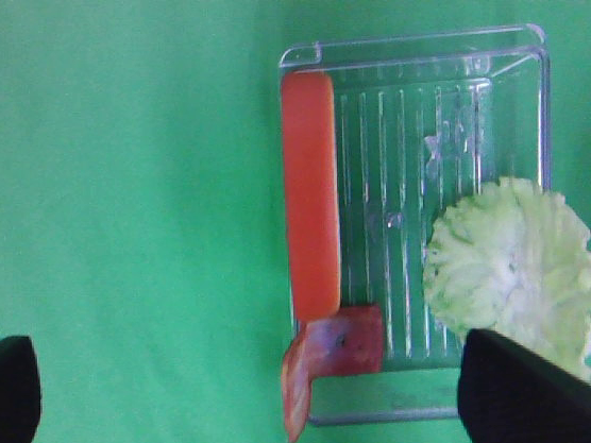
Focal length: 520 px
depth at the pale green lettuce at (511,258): 29 centimetres.
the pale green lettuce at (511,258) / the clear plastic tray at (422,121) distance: 9 centimetres.
